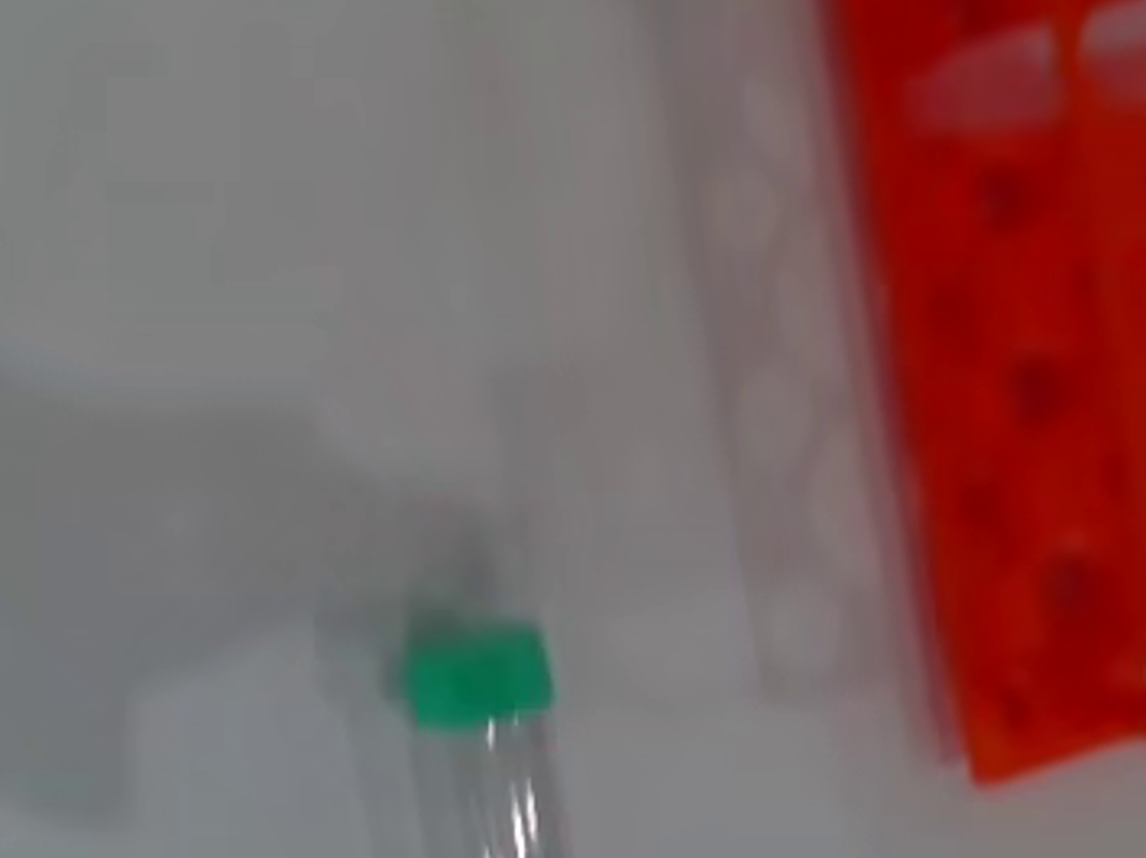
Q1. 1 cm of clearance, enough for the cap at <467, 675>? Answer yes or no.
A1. No

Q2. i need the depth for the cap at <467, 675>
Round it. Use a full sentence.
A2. The cap at <467, 675> lies at roughly 28 cm from the camera.

